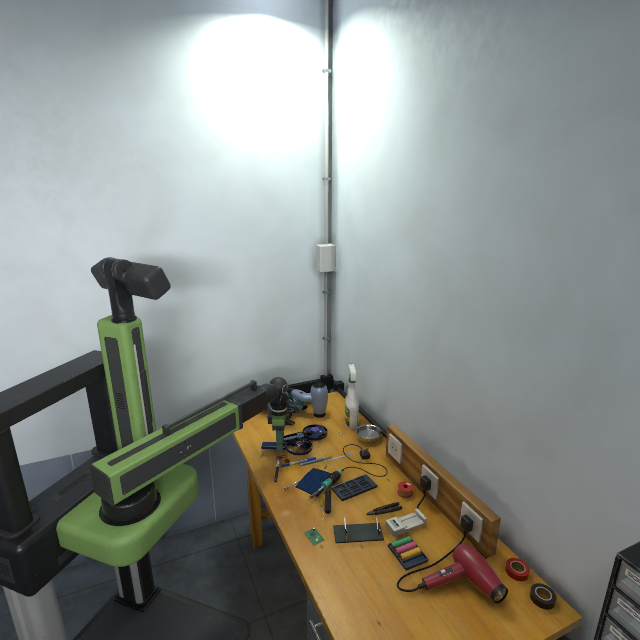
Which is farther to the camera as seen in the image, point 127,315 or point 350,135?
point 350,135

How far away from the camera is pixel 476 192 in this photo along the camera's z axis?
130.9cm

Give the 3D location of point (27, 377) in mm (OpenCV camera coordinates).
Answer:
(-1195, 235, 1845)

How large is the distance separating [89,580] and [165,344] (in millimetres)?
1153

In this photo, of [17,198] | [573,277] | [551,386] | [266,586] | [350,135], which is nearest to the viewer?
[573,277]

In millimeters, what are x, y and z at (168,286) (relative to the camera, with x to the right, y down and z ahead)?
(-422, -93, 1256)

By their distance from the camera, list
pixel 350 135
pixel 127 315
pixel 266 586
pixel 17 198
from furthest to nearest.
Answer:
pixel 266 586
pixel 350 135
pixel 17 198
pixel 127 315

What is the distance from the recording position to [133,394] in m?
1.33

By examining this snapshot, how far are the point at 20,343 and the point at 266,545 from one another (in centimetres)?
147.3

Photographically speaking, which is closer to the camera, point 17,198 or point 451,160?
point 451,160

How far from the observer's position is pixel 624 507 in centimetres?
102.4

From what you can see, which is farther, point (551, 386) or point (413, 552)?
point (413, 552)

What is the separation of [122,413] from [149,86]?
1.23 m

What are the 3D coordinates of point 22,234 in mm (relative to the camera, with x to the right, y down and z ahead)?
(-1118, -321, 1695)

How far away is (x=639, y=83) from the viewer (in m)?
0.88

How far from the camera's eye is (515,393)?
4.183 feet

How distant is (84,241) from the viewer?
5.863 feet

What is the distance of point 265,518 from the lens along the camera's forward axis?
88.63 inches

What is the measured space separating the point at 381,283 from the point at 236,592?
151.8 centimetres

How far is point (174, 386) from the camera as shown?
2115mm

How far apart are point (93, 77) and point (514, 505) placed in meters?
2.03

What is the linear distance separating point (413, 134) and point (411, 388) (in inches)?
36.41

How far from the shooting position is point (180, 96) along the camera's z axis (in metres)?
1.78
